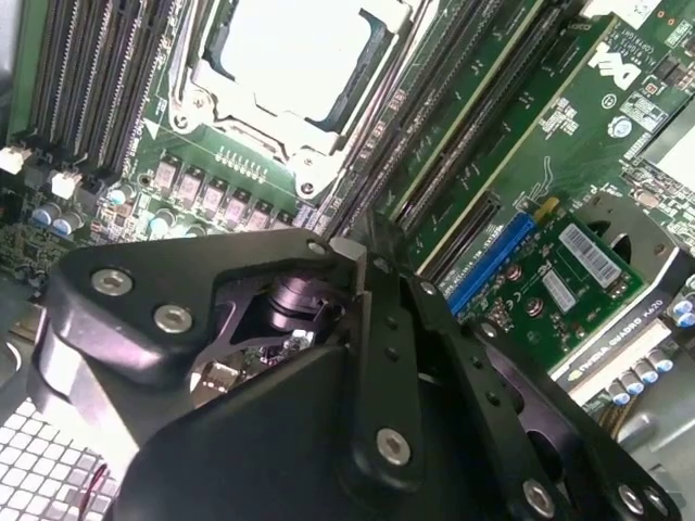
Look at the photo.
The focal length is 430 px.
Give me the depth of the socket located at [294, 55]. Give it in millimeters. 149 mm.
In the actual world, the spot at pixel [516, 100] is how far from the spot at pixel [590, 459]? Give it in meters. 0.116 m.
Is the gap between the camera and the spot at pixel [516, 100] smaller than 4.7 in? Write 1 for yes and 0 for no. 0
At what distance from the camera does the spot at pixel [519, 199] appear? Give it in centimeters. 18.1 cm.
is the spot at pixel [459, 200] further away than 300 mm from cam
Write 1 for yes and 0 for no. 0
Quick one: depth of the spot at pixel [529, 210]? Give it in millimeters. 183 mm.
